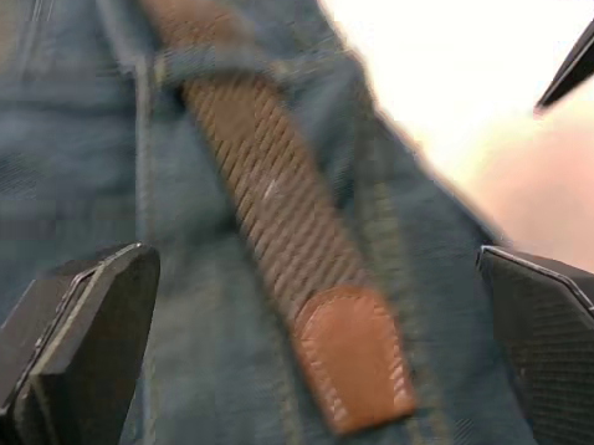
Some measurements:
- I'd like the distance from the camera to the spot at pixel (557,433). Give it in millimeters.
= 74
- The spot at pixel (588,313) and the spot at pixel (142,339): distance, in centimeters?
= 7.3
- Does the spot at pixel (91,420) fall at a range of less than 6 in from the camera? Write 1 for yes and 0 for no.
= 1
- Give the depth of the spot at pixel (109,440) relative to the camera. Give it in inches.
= 2.8
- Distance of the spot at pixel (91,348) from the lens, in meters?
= 0.065
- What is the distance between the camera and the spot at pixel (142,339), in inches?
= 3.5
